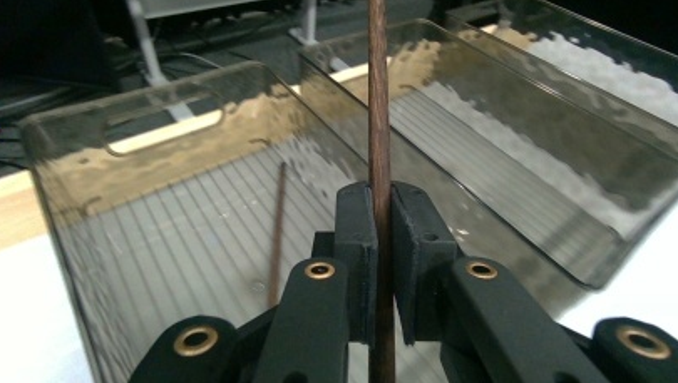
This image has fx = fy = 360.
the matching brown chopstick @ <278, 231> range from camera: 0.263 m
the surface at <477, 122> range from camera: 0.362 m
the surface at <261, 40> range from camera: 1.793 m
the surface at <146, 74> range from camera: 1.483 m
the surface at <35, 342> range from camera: 0.201 m
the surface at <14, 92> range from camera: 1.328 m
